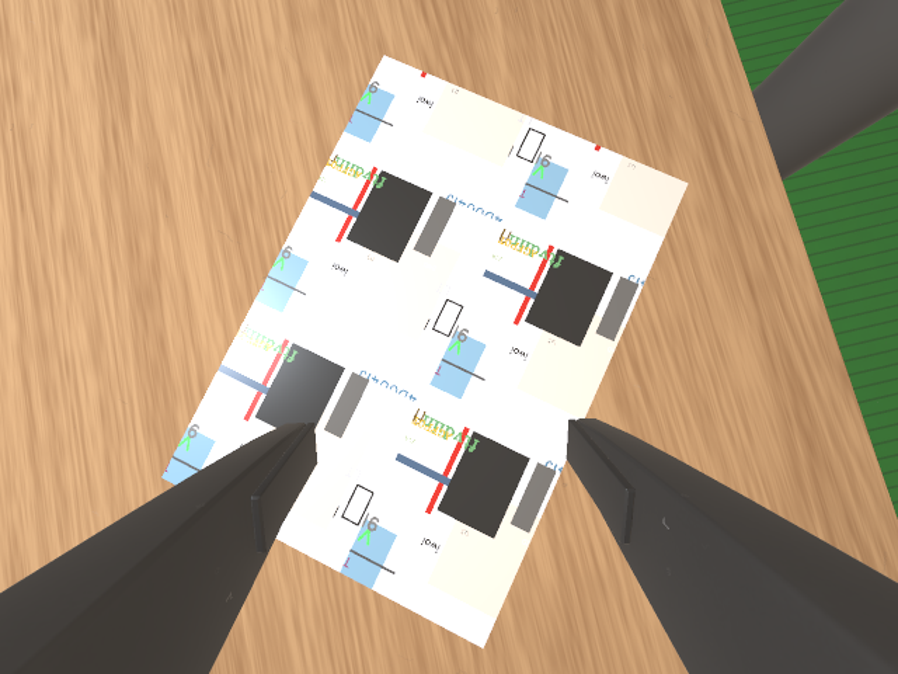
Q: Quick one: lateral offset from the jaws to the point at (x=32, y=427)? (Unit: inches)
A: left 9.7 in
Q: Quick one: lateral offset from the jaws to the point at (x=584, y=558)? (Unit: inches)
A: right 3.2 in
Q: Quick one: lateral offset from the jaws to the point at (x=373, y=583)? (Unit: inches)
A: left 1.5 in
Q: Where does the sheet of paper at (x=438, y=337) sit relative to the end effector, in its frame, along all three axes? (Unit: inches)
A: left 0.0 in, up 0.2 in, forward 5.0 in
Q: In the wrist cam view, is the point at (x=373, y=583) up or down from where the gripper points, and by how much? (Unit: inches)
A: down 5.0 in
